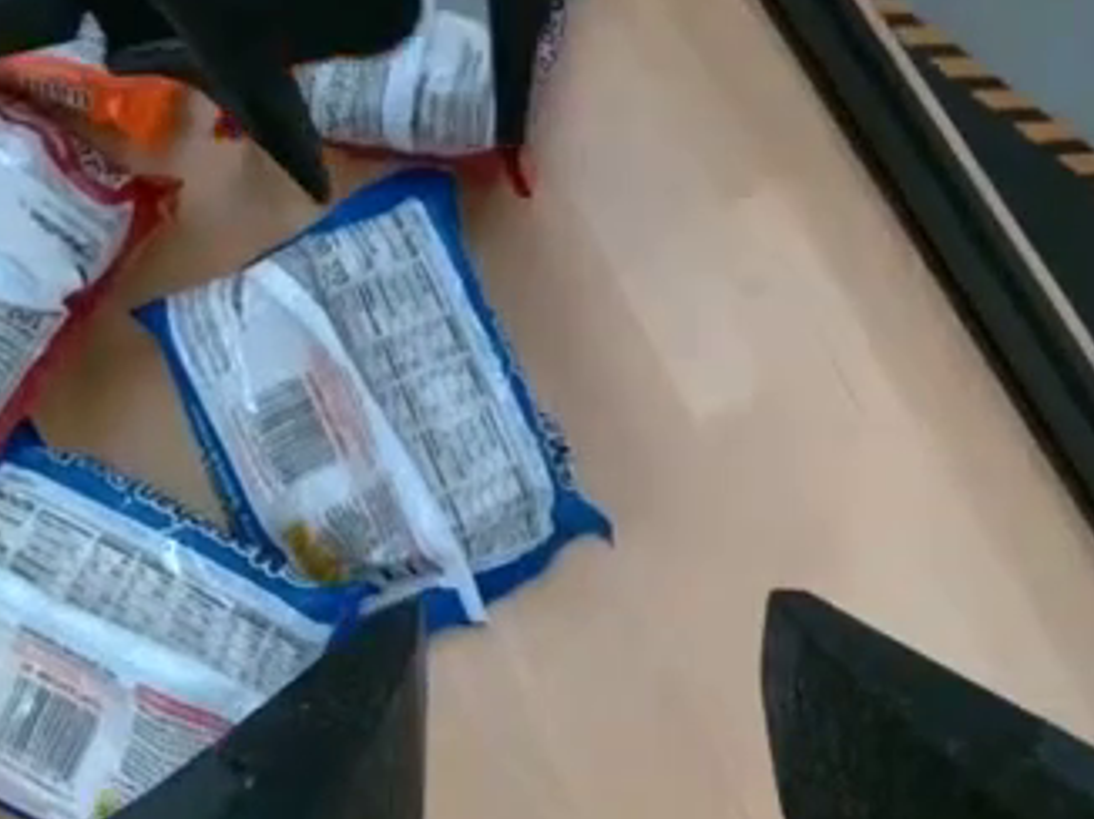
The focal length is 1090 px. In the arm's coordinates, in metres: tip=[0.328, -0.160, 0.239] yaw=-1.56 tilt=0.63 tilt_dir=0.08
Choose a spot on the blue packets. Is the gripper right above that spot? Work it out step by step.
Blue packets: pixel (367, 411)
Where the gripper would land: (550, 742)
Error right in the picture ≈ -0.057 m
Error up in the picture ≈ 0.099 m
Picture right, in the arm's axes = (cos(yaw), sin(yaw)) = (cos(-1.56), sin(-1.56)) = (0.011, -1.000)
Picture up, in the arm's axes = (-sin(yaw), cos(yaw)) = (1.000, 0.011)
Move = error right * picture right + error up * picture up = -0.057 * (0.011, -1.000) + 0.099 * (1.000, 0.011) = (0.098, 0.058) m
Target = tip + move = (0.328, -0.160) + (0.098, 0.058) = (0.426, -0.102) m
Distance to move = sqrt(0.098^2 + 0.058^2) = 0.114 m
Lined up (within 0.02 m)? 0.114 >= 0.02, so no
